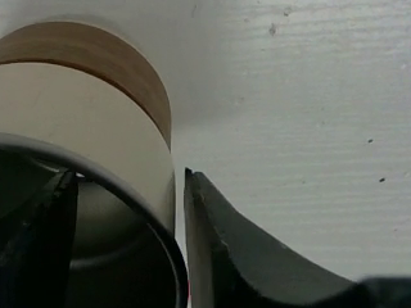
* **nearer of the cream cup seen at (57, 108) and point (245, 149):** cream cup seen at (57, 108)
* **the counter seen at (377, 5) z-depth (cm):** 15.8
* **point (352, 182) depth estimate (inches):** 7.7
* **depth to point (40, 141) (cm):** 9.3
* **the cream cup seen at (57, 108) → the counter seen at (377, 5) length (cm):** 10.7
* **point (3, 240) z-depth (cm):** 8.4
